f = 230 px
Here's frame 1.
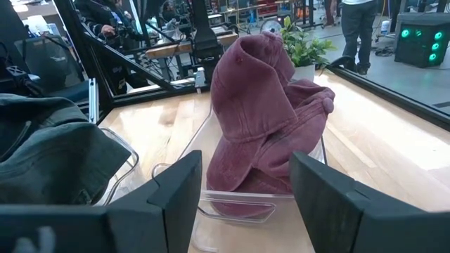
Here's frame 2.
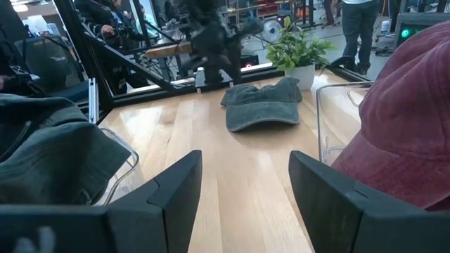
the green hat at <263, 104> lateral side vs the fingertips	Right
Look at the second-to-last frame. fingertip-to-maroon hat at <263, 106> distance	0.12 metres
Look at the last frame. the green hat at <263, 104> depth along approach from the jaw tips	0.37 metres
